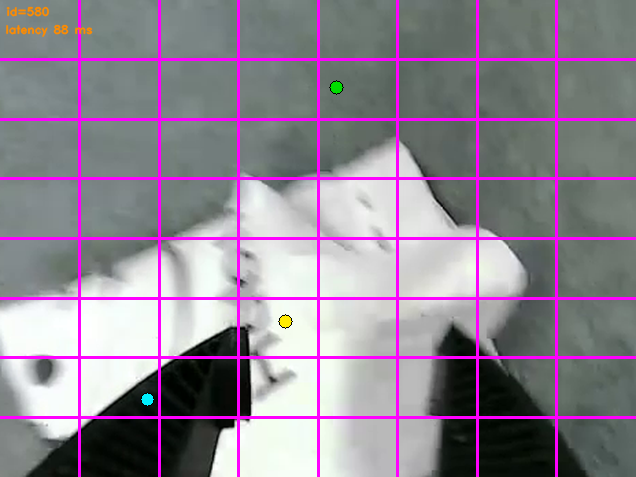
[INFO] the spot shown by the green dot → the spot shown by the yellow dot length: 9.4 cm
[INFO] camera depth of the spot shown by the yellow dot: 21.3 cm
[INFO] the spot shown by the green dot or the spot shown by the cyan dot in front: the spot shown by the cyan dot
